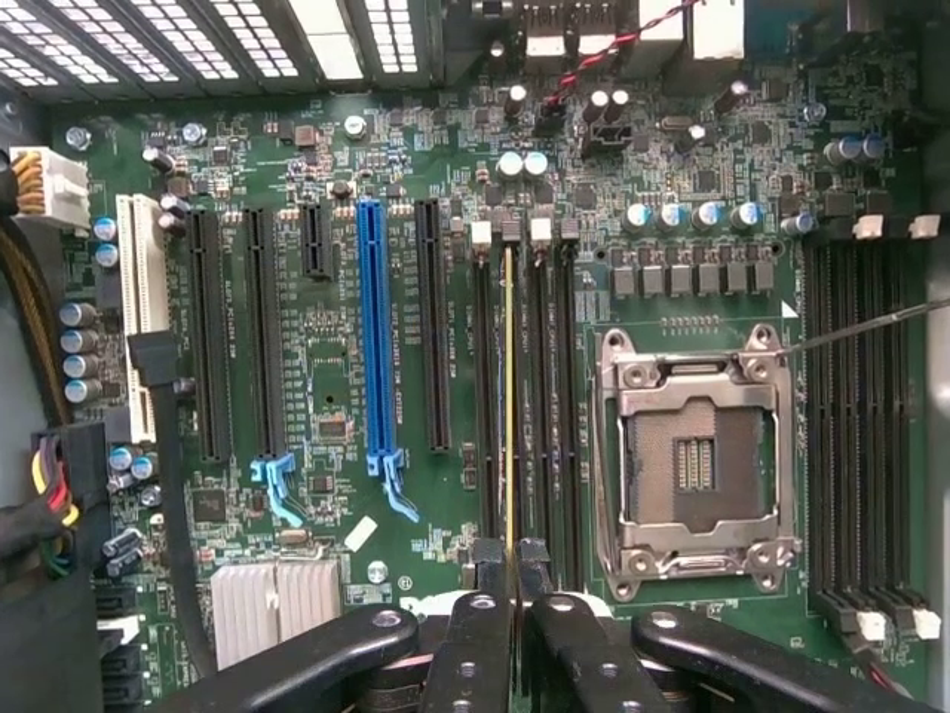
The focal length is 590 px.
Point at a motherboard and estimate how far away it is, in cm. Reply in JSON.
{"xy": [374, 271], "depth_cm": 20.9}
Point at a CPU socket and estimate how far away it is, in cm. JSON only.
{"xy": [701, 486], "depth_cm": 21.9}
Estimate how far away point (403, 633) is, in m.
0.095
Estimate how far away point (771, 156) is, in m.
0.217
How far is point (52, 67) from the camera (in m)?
0.185
